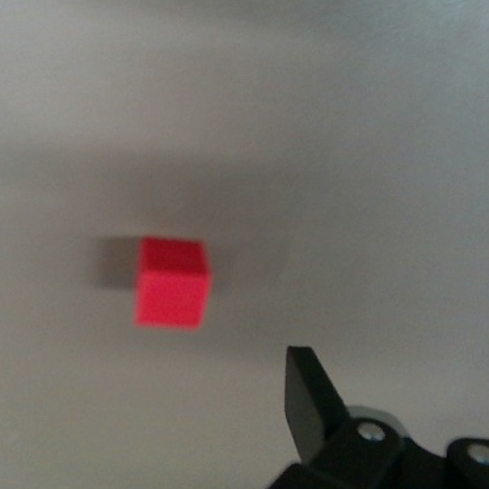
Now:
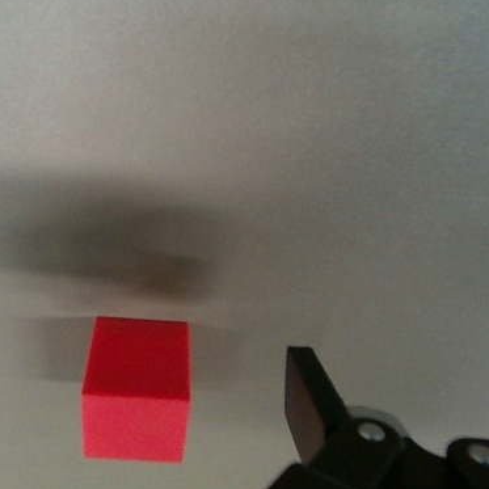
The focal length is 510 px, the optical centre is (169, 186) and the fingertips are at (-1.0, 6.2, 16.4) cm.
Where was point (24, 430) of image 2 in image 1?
[72, 334]
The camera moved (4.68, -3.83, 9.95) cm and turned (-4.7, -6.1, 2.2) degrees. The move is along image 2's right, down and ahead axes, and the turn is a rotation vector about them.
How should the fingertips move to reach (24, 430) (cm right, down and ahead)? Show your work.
Same point in image 1: (72, 334)
Lens distortion: small
Corrected for the turn = (72, 334) rotated by (4.7, 6.1, -2.2) degrees = (133, 290)
Shift in y = 290 - 430 = -140 px
Pixels from centre = 290 - 186 = 104 px
Depth = (focal length × move down - pixels from centre × move ahead) / shift = (510 × (-3.83) - 104 × 9.95) / (-140) = (-1953.3 - 1034.8) / (-140) = -2988.1 / (-140) = 21.3 cm
Right of the camera = (x - centre x) × depth / focal length = (24 - 169) × 21.3 / 510 = -6.1 cm
Down from the camera = (y - centre y) × depth / focal length = (430 - 186) × 21.3 / 510 = 10.2 cm
From the fingertips = (right, down, depth) - fingertips = (-6.1, 10.2, 21.3) - (-1.0, 6.2, 16.4) = (-5.1, 4.0, 4.9) cm
If I closed now, would that point be between the fingertips? no
